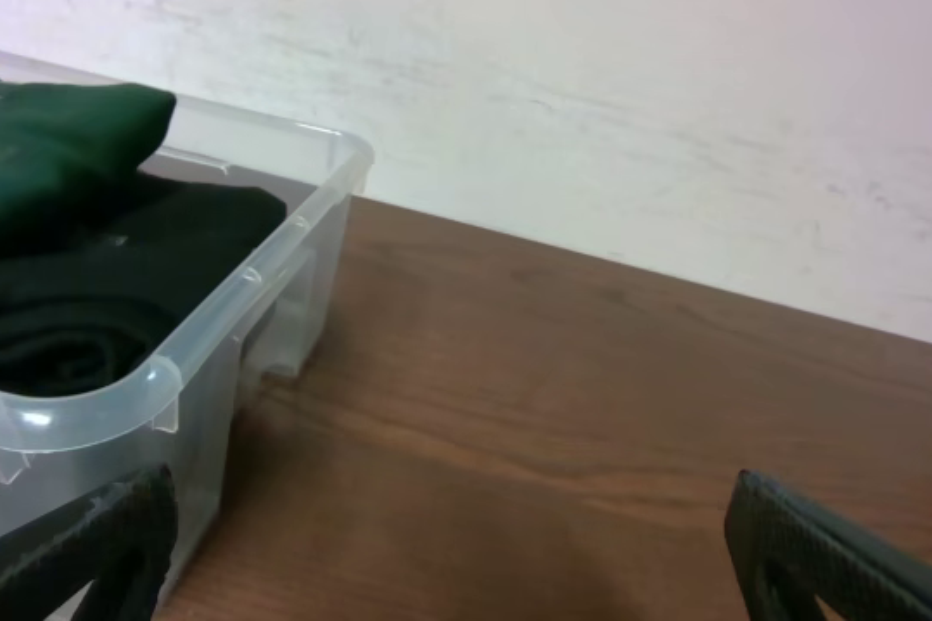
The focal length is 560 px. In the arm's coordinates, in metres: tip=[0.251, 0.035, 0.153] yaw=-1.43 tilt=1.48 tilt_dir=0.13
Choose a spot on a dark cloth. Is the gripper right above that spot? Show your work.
Dark cloth: at (37, 326)
Spot straight below the gripper: below the image
Gap right in the image ~ -0.129 m
Gap up in the image ~ 0.085 m
Image right, in the arm's axes = (cos(yaw), sin(yaw)) = (cos(-1.43), sin(-1.43)) = (0.140, -0.990)
Image up, in the arm's axes = (-sin(yaw), cos(yaw)) = (0.990, 0.140)
Move = gap right * image right + gap up * image up = -0.129 * (0.140, -0.990) + 0.085 * (0.990, 0.140) = (0.066, 0.140) m
New position = tip + move = (0.251, 0.035) + (0.066, 0.140) = (0.317, 0.175) m
Distance to move = sqrt(0.066**2 + 0.140**2) = 0.155 m
Lined up (within 0.02 m)? 0.155 >= 0.02, so no
